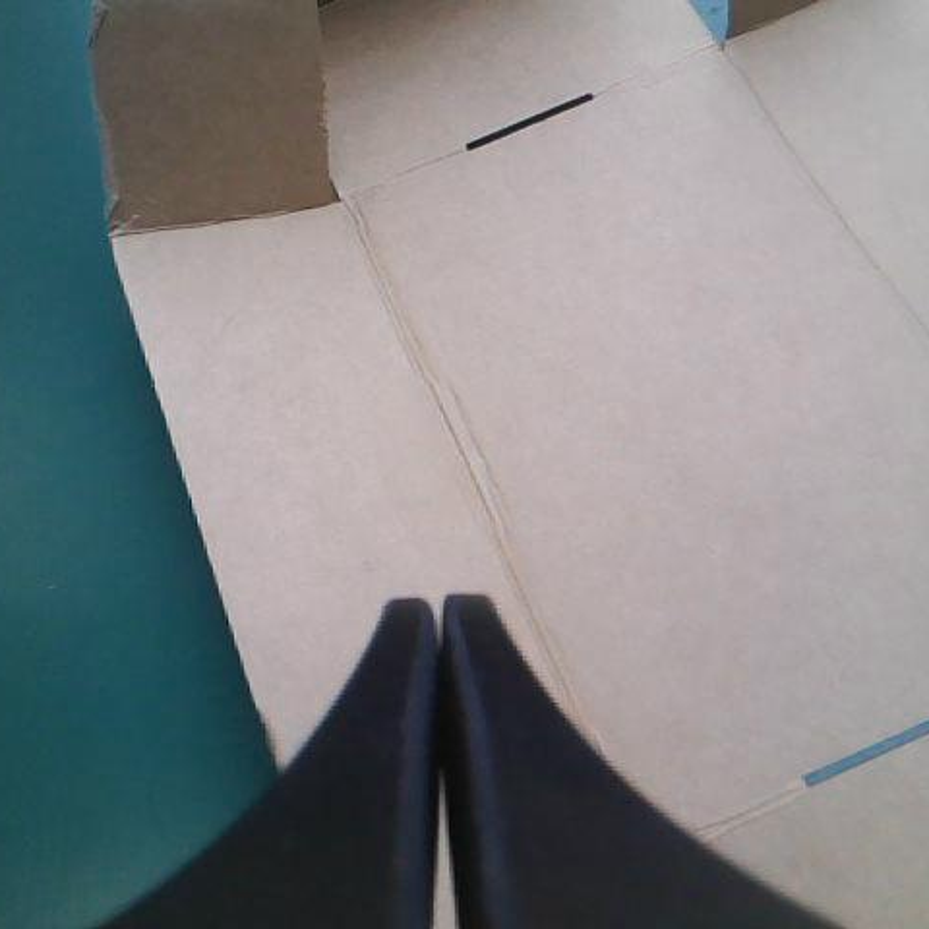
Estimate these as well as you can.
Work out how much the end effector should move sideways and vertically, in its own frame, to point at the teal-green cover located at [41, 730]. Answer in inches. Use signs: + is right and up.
-5.5, -6.1
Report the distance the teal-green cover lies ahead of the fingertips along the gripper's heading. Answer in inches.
7.2
